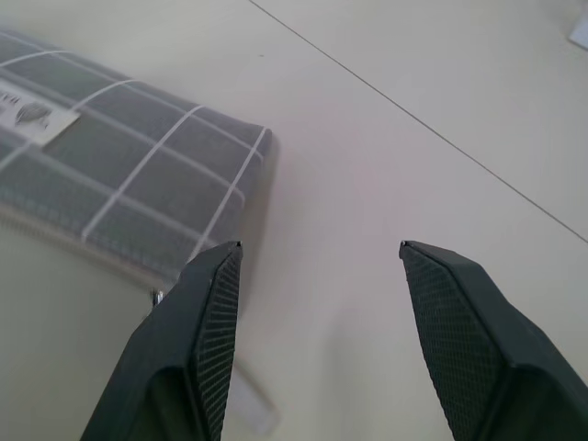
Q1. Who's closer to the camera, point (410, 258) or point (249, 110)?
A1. point (410, 258)

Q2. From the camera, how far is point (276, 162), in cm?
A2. 22.0 centimeters

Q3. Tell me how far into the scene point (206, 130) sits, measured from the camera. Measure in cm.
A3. 19.5 centimeters

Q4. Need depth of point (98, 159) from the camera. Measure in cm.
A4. 15.5 centimeters

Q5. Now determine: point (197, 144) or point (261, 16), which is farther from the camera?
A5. point (261, 16)

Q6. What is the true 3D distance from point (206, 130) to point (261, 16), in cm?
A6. 15.6 centimeters

